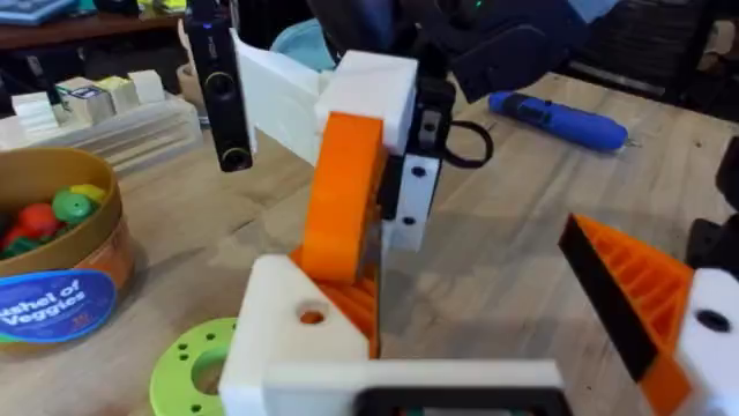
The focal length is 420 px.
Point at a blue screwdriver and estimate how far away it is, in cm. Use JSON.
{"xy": [559, 121], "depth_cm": 62.0}
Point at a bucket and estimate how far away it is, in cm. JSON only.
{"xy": [58, 266], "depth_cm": 26.3}
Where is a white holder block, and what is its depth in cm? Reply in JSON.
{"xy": [299, 335], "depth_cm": 15.6}
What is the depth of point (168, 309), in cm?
34.2
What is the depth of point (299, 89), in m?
0.24
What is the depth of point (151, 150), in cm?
50.1
